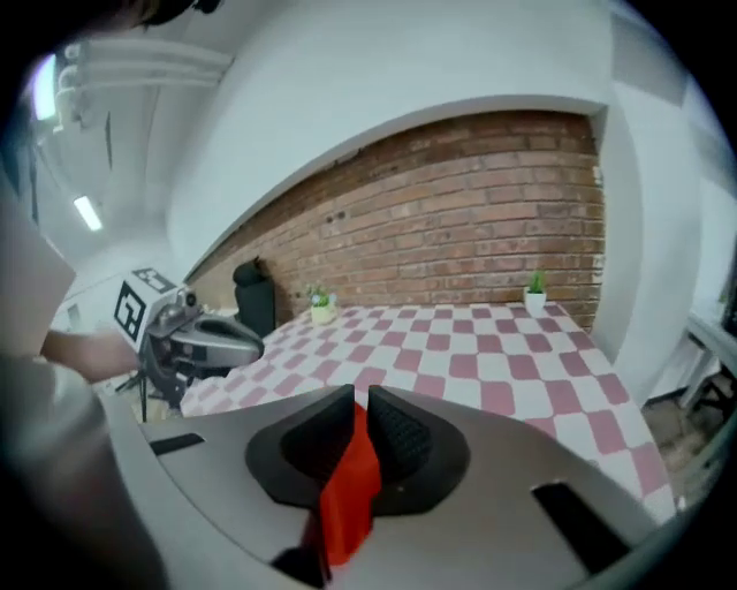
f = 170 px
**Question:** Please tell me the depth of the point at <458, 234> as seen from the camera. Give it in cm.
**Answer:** About 56.2 centimetres

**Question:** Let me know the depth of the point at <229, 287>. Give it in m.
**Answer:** About 1.588 metres

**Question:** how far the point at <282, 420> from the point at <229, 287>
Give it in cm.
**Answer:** About 209.3 centimetres

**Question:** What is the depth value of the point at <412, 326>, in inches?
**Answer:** About 22.8 inches

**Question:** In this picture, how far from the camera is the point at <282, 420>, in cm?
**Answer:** About 5.9 centimetres

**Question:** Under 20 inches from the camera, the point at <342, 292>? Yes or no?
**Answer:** No

